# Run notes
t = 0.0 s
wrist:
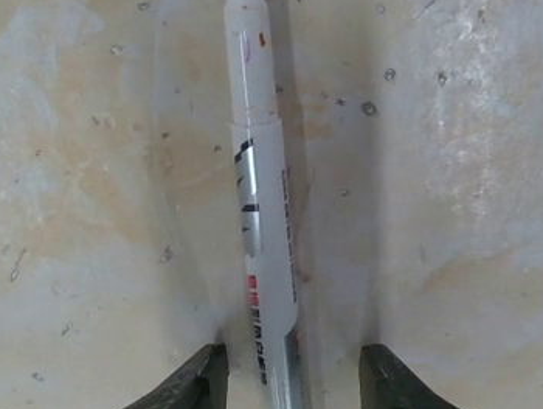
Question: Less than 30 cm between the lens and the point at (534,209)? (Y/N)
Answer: Y

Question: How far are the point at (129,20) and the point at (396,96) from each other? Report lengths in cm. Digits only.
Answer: 5.3

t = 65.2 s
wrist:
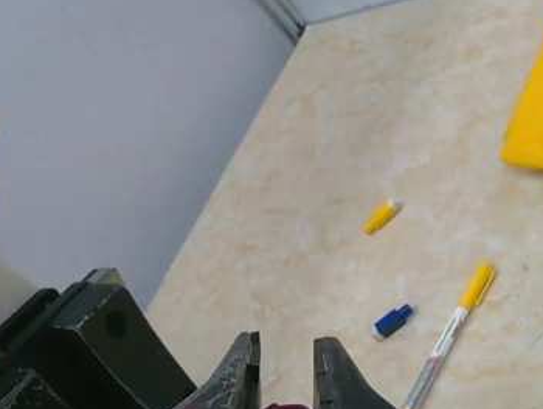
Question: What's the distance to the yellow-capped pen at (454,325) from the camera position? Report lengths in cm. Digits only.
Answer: 45.5

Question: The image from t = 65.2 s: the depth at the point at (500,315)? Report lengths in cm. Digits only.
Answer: 44.4

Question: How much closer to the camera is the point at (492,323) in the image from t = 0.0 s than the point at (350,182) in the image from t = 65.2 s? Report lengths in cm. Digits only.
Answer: 51.6

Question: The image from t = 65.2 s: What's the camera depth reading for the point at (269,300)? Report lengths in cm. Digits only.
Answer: 62.9

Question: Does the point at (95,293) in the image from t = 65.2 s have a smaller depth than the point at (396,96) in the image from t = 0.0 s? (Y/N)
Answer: N

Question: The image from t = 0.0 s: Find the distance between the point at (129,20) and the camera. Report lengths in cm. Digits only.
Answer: 12.0

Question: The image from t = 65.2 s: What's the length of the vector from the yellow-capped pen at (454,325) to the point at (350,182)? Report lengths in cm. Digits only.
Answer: 23.9

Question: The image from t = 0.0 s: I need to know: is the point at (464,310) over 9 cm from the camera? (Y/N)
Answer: Y

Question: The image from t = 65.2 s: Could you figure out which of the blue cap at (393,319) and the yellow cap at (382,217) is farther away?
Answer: yellow cap

